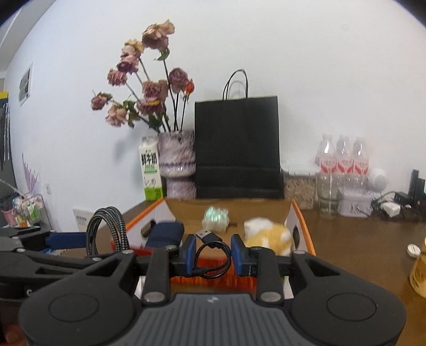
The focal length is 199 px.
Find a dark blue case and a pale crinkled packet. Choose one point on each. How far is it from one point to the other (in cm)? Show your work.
Dark blue case: at (166, 234), depth ≈ 37.8 cm
Pale crinkled packet: at (215, 217), depth ≈ 43.8 cm
Difference in the image plane ≈ 10.2 cm
Depth difference = 43.8 − 37.8 = 6.0 cm
Total distance = √(difference in the image plane² + depth difference²) = √(10.2² + 6.0²) = 11.8 cm
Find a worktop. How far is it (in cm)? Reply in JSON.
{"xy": [359, 240], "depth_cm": 35.8}
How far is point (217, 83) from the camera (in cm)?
60.7
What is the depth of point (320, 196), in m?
0.504
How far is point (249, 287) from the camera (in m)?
0.267
